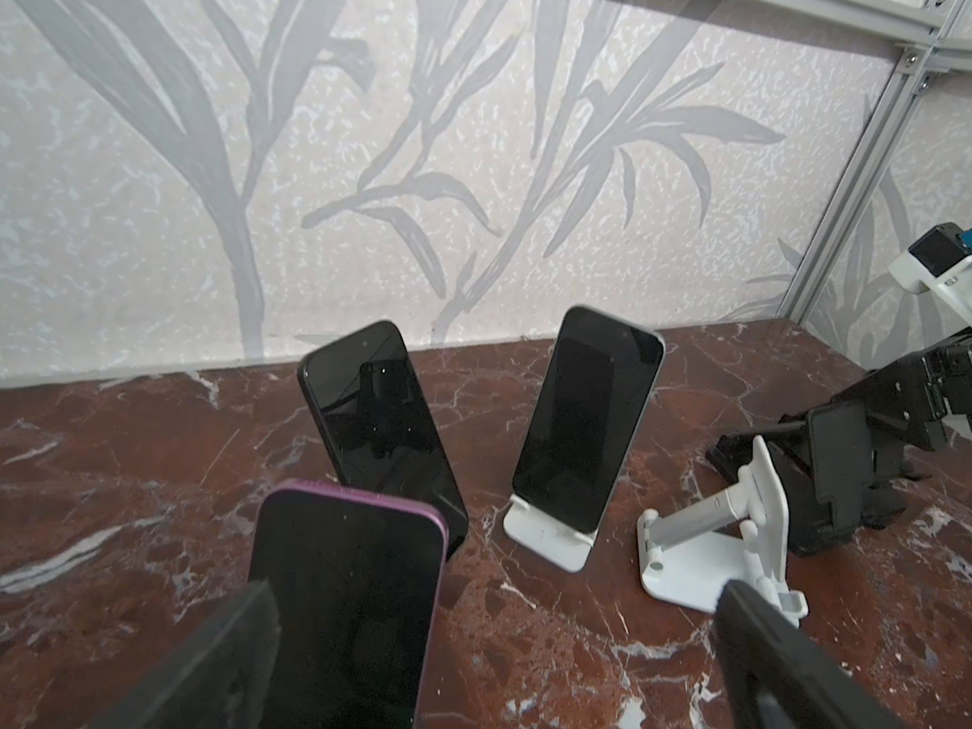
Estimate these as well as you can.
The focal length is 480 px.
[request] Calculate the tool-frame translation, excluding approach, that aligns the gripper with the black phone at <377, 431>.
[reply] 6.8 cm left, 8.3 cm down
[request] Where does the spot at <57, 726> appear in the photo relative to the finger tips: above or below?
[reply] below
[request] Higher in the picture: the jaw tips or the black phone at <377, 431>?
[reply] the black phone at <377, 431>
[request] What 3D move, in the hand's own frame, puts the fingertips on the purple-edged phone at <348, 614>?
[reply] 5.4 cm left, 7.7 cm down, 5.1 cm forward
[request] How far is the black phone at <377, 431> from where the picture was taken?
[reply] ~27.7 cm
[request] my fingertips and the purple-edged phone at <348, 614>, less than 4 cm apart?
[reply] no
